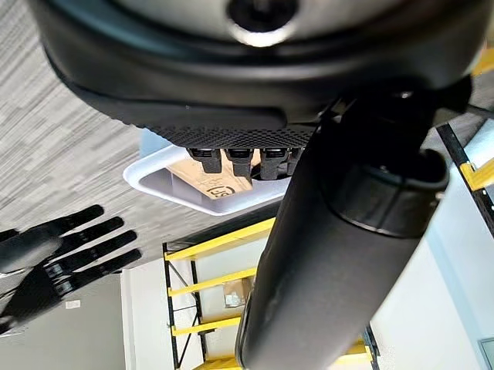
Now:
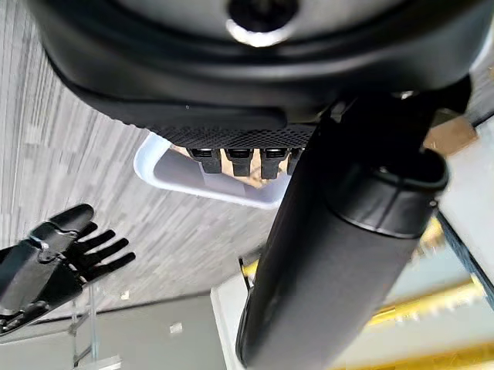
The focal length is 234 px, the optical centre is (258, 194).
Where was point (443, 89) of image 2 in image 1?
on the gripper
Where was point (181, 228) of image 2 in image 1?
[113, 207]
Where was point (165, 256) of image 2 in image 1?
hidden
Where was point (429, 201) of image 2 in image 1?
on the gripper
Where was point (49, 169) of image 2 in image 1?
out of view
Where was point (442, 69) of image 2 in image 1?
on the gripper
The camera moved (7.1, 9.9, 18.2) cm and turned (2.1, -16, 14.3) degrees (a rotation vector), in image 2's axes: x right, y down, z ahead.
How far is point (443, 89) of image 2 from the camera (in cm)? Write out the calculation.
In image 1: it moves with the camera, so can't triangulate
Estimated depth ≈ 4.8 cm
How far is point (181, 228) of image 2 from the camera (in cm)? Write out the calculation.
In image 1: (113, 207)
Lens distortion: small
Without the rotation = (113, 207) rotated by (-2.1, 16, -14.3) degrees = (198, 238)
Disparity in x = 198 - 181 = 17 px
Pixels from centre = 198 - 258 = -60 px
Depth = (focal length × move right - pixels from centre × move ahead) / disparity = (234 × 7.1 - (-60) × 18.2) / 17 = (1661.4 - (-1092)) / 17 = 2753.4 / 17 = 162.0 cm
